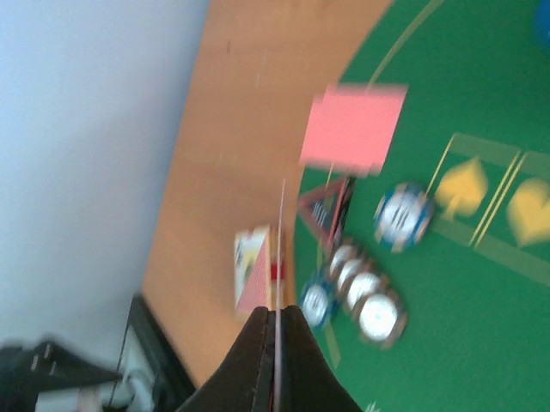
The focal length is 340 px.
Would you say pixel (387, 320) sits under 58 cm away from the camera? Answer yes or no.
Answer:
Yes
How far from pixel (499, 43) is pixel (104, 222) (cm)? Just the number.
Answer:
63.9
pixel (356, 218) vs pixel (499, 43), which is further away
Answer:
pixel (356, 218)
Answer this for the image: pixel (351, 188) closer to the camera than pixel (210, 191)? Answer yes or no.
Answer:
Yes
Find out if pixel (104, 222) is farther than 200 cm from the camera
Answer yes or no.
Answer:
No
Depth reading at pixel (351, 317) (cm)? Just the number.
Answer:
27.6
Distance from pixel (210, 191) to pixel (351, 188) (cm)? Just the number.
Answer:
25.7
Give an estimate of the distance between pixel (351, 317) and pixel (356, 218). (in cm) Just the number.
Answer:
8.2
